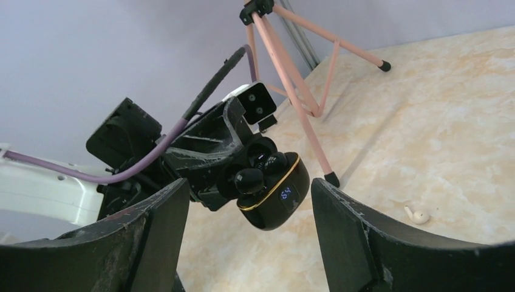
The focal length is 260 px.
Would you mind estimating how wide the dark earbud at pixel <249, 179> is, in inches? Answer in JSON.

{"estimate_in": 0.7}

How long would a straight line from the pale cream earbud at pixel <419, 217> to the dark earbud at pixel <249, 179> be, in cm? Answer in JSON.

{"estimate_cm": 25.3}

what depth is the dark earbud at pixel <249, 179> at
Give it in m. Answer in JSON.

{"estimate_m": 0.156}

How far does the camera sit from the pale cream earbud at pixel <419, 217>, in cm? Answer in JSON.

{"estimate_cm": 30.5}

